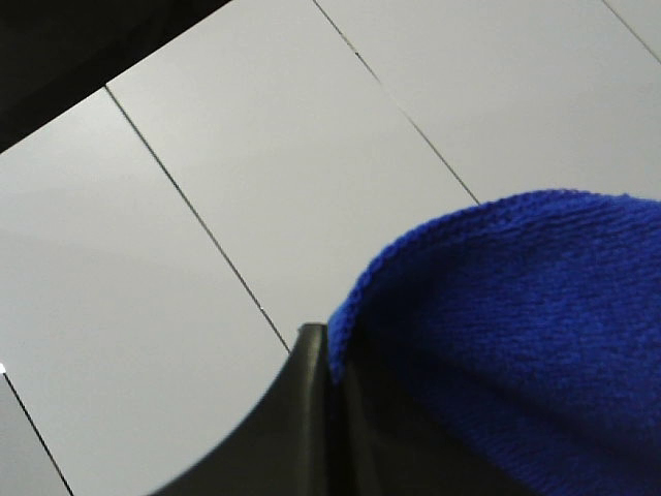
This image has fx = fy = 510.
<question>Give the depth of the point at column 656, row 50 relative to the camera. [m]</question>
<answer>0.853 metres or so.</answer>
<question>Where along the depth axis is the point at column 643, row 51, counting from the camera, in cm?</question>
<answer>Approximately 85.6 centimetres.</answer>
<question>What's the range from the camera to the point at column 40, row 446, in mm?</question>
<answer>That's 816 millimetres.</answer>
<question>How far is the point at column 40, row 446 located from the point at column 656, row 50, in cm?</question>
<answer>Around 119.0 centimetres.</answer>
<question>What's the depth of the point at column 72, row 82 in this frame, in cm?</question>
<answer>Estimated at 185.0 centimetres.</answer>
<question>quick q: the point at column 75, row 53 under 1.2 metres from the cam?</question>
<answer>no</answer>
